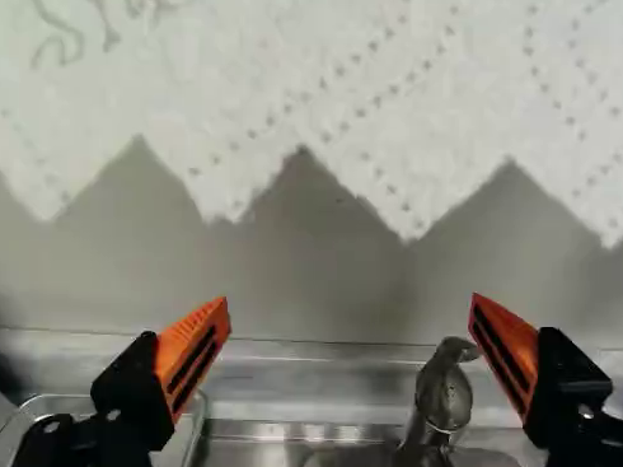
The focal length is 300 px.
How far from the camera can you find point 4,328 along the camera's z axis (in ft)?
1.365

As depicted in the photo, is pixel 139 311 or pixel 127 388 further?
pixel 139 311

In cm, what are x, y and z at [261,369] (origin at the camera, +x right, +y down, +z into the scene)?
(-6.1, 16.8, 38.4)

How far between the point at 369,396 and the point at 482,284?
0.210 metres

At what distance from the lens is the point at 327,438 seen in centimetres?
38.0

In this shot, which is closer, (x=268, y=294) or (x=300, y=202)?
(x=300, y=202)

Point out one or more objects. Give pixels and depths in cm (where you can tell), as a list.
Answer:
- paper towel [309,29]
- faucet [445,388]: 23.4 cm

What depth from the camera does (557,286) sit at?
0.995ft

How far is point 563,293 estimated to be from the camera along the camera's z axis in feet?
1.009

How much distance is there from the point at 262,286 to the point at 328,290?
2.83 inches

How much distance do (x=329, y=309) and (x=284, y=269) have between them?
0.077 m

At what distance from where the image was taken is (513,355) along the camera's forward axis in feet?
0.403

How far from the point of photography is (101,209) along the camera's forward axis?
0.300 m

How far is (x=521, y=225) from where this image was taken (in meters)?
0.266

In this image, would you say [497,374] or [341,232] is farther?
[341,232]

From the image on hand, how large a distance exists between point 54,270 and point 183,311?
0.136m

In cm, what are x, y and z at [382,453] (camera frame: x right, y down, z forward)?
(8.5, 26.4, 35.6)

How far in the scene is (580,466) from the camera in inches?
3.11
